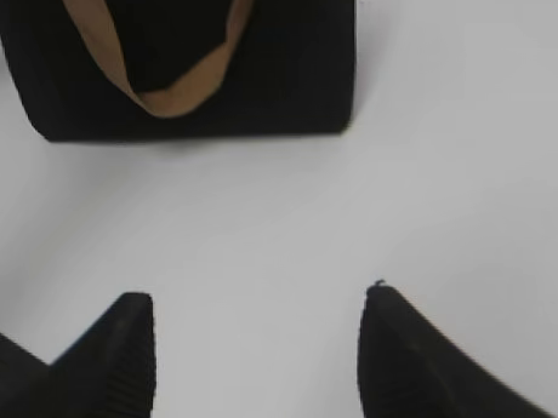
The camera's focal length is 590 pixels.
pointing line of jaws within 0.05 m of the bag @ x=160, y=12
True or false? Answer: False.
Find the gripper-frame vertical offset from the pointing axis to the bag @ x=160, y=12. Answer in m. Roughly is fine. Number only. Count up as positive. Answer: 0.03
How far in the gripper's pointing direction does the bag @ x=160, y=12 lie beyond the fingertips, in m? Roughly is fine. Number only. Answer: 0.29
